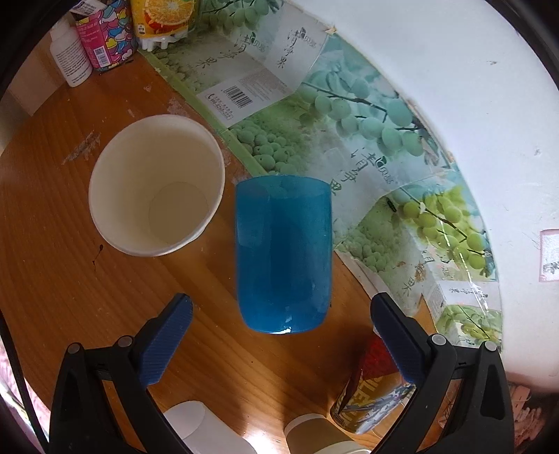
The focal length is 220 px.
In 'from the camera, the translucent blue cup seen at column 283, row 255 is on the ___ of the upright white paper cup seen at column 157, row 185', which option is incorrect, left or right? Left.
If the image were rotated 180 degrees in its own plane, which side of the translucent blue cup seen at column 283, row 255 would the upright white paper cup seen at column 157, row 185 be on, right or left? Right.
